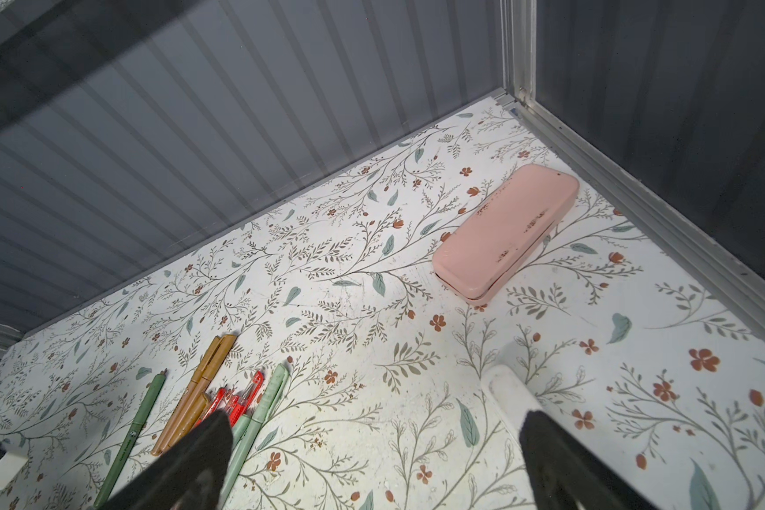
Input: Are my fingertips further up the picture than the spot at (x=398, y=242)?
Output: No.
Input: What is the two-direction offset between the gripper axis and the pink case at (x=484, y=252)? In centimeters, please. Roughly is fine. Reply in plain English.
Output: Aligning the claw with the pink case at (x=484, y=252) in the gripper's frame takes 10 centimeters to the right and 4 centimeters down.
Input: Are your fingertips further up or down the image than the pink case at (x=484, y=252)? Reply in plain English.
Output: In the image, the fingertips appear further down.
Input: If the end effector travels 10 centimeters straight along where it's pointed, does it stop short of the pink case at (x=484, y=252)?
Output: yes
